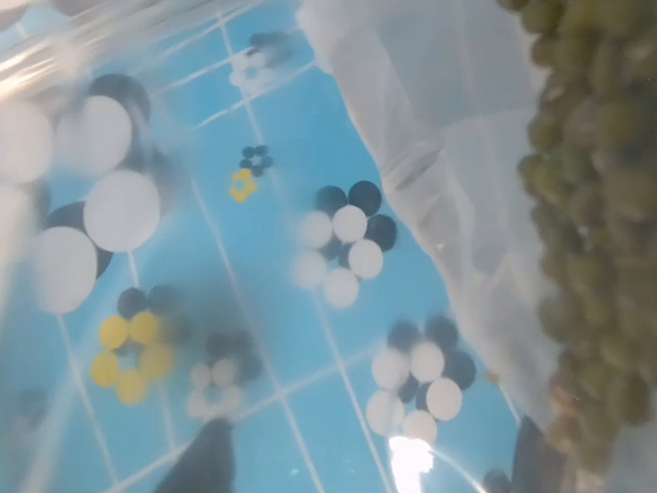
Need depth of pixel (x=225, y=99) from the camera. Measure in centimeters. ~49.8 centimeters.
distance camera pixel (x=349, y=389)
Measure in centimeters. ~51.0 centimeters.
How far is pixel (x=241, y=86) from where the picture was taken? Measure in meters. ~0.501 meters.
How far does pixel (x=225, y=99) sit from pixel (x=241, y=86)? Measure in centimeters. ~2.0 centimeters.
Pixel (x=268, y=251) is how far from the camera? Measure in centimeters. ~50.1 centimeters.
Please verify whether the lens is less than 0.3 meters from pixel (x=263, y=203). No.
